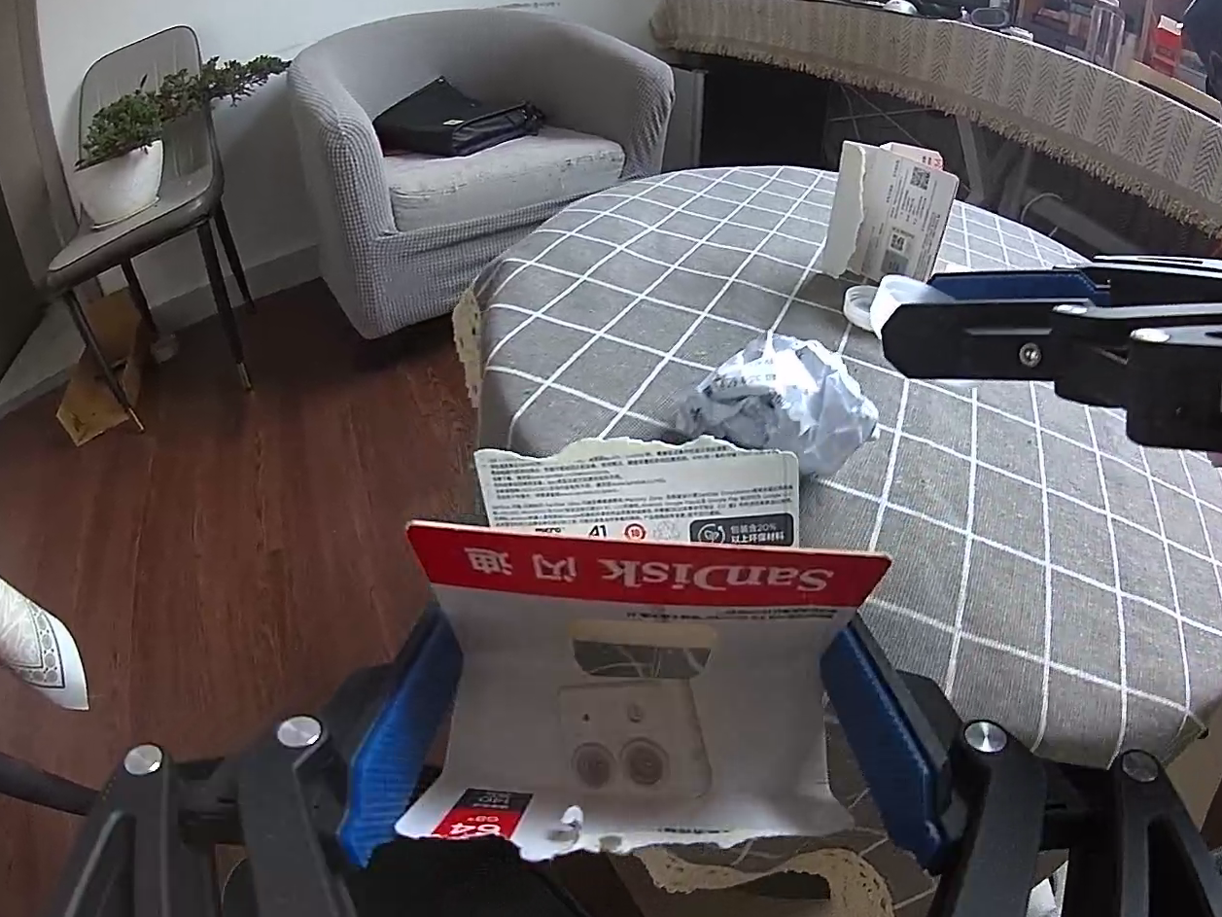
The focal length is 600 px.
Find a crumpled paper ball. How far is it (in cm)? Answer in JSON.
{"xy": [782, 407], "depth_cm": 16.9}
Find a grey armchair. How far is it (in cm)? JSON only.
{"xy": [507, 178], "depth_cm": 97.0}
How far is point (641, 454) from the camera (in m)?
0.136
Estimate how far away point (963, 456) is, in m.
0.204
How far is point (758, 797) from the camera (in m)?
0.095
